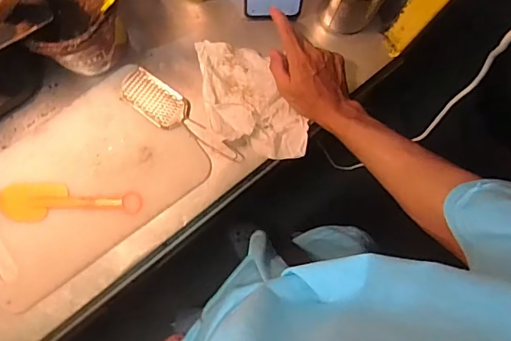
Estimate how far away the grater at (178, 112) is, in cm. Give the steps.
Edge pixels: (124, 78), (239, 161)
Physical size ≈ 19.5 cm
Size in pixels = √((239 - 124)² + (161 - 78)²) = 142 px
Focal length ≈ 450 px
Distance = focal length · physical size / size in pixels = 450 · 19.5 / 142 = 61.8 cm
